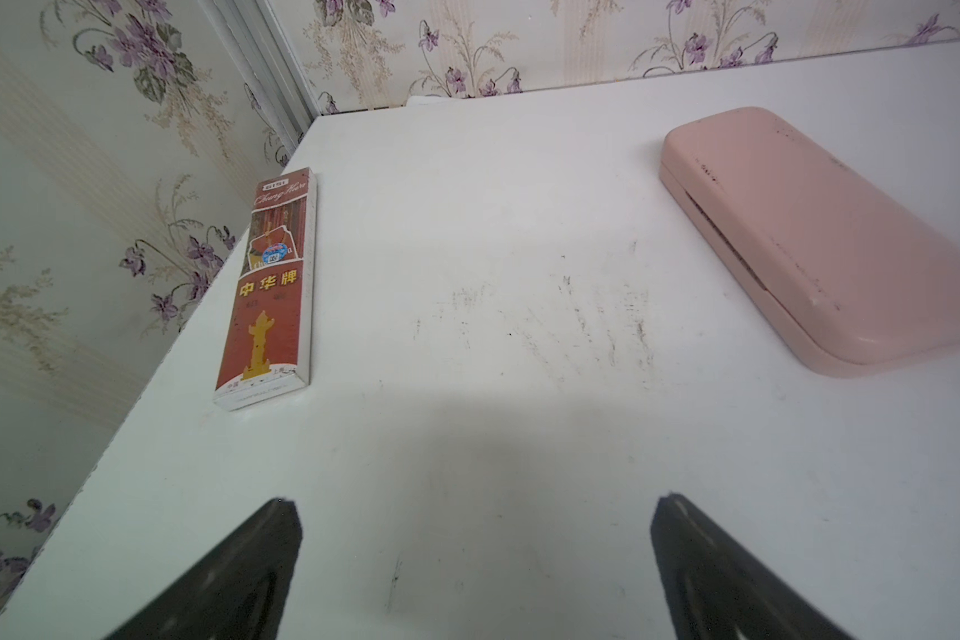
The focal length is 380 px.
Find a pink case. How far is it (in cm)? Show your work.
Position in the image: (816, 243)
Opposite edges: (765, 318), (866, 180)
Size in pixels = sqrt((866 - 765)**2 + (318 - 180)**2) = 171 px
Actual size ~ 8.5 cm
Depth = focal length * actual size / size in pixels = 380 * 8.5 / 171 = 18.9 cm
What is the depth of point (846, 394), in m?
0.163
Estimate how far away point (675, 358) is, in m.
0.185
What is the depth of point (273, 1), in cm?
37.5
